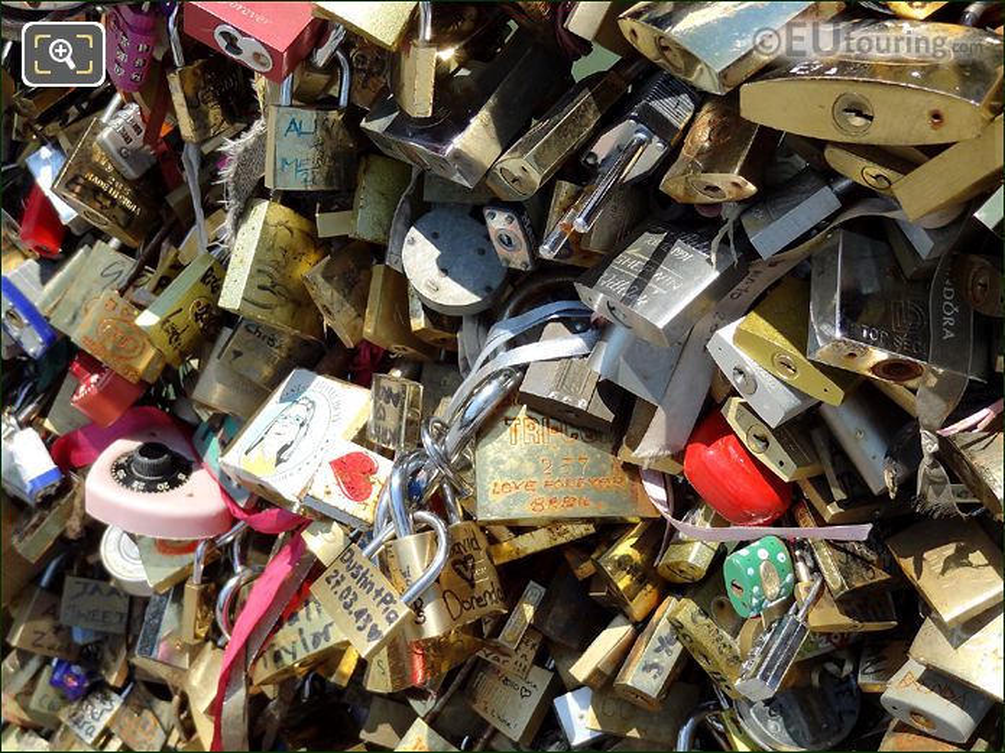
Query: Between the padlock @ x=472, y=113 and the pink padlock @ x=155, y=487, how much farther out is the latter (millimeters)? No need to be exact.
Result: 155
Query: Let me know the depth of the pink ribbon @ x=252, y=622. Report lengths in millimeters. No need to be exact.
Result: 950
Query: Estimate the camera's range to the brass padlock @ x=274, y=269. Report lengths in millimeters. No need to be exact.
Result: 936
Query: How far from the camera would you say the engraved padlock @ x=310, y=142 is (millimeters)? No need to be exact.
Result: 906
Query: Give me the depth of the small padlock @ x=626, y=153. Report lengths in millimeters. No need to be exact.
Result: 808
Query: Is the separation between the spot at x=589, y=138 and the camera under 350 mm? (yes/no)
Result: No.
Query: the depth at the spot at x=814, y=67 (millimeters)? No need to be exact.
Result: 754
